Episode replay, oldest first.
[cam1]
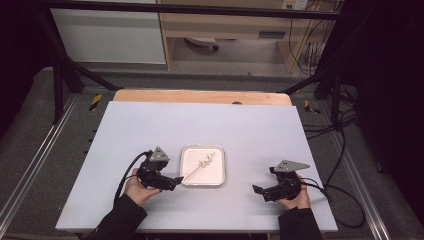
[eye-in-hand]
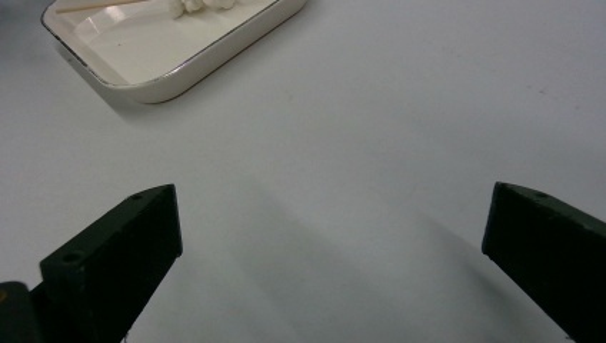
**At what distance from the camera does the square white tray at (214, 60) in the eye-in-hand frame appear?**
roughly 17.2 centimeters

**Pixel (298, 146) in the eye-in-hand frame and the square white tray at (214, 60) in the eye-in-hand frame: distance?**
roughly 7.5 centimeters

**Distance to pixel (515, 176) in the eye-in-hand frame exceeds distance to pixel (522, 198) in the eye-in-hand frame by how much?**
roughly 4.7 centimeters

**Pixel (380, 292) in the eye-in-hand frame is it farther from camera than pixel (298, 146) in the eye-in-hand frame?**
no

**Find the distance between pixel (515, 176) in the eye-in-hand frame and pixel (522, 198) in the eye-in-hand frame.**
roughly 5.6 centimeters

